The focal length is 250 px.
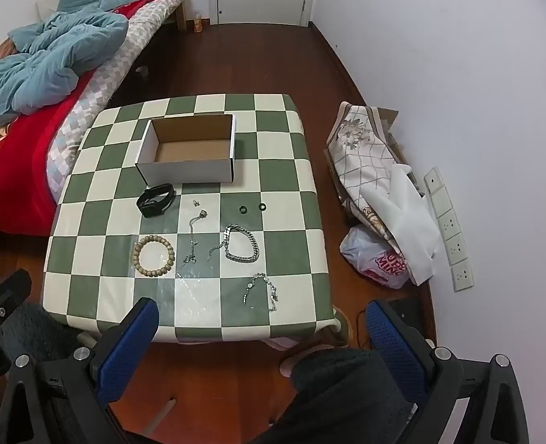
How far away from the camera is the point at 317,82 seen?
139.4cm

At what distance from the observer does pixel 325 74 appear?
1460mm

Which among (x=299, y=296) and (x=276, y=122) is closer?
(x=299, y=296)

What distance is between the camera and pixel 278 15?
5.728 ft

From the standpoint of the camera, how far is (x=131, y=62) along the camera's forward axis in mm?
742

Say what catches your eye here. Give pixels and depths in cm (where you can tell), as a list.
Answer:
- green-and-cream checkered table (78, 245): 37.6 cm
- thin silver chain (193, 243)
- wooden bead bracelet (154, 256)
- black watch band (156, 199)
- plastic bag (380, 261): 74.7 cm
- chunky silver bracelet (241, 245)

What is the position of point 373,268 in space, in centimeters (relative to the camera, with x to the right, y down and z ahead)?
(33.7, 15.4, 77.3)

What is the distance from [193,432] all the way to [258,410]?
0.243 m

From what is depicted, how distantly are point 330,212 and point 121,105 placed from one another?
4.332 ft

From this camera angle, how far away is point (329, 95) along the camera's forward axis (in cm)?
134.6

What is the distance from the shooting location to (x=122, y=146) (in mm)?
486

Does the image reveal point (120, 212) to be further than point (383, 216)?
No

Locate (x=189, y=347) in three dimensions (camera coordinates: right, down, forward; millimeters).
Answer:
(-273, 411, 706)

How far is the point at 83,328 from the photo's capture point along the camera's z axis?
1.046ft

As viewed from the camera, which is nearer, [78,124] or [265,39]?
[78,124]

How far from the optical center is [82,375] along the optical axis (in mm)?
48

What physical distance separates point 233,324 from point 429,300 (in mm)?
801

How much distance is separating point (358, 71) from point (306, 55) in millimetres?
550
